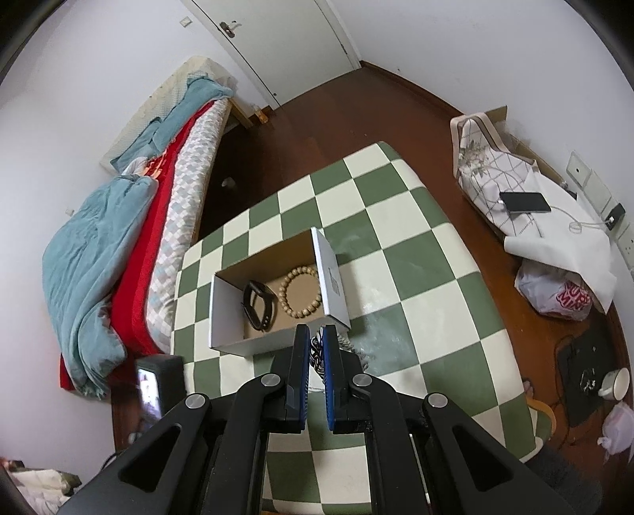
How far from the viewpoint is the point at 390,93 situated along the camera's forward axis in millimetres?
1273

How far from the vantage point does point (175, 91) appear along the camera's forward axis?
4.668ft

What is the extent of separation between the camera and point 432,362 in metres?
0.238

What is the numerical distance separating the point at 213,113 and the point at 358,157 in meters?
1.354

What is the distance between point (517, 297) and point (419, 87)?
1.270m

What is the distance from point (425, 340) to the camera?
25.2cm

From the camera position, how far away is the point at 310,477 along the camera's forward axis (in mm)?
229

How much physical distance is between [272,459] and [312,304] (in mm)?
234

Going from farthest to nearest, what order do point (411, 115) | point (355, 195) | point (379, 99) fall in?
point (379, 99)
point (411, 115)
point (355, 195)

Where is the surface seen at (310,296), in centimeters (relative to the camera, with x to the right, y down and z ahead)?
(-0.7, 3.9, 34.9)

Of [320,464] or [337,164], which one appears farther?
[337,164]

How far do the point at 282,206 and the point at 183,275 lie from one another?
30.3 cm

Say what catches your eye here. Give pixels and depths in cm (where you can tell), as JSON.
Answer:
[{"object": "bed", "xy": [186, 190], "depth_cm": 79.4}, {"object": "checkered table", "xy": [416, 254], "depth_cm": 30.2}, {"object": "blue blanket", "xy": [91, 254]}]

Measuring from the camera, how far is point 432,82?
893 millimetres

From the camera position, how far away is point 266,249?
1.085ft

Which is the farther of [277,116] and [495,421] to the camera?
[277,116]

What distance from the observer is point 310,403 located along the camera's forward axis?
0.280m

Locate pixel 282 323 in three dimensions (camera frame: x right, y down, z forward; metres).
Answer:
(-0.048, 0.078, 0.351)
